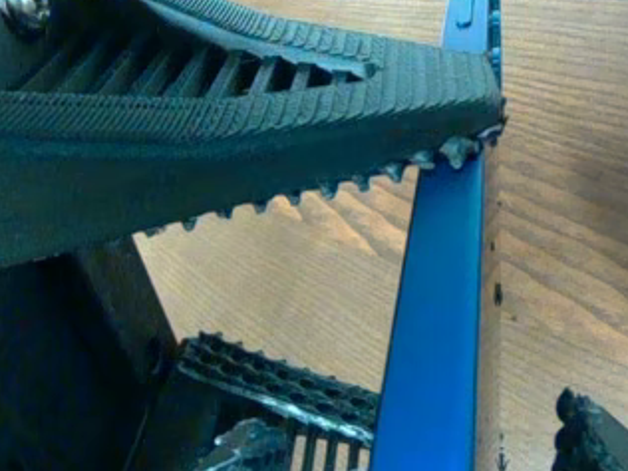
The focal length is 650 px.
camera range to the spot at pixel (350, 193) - 42.4 cm
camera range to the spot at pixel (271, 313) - 42.4 cm
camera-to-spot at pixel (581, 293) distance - 28.9 cm
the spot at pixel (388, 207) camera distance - 39.6 cm
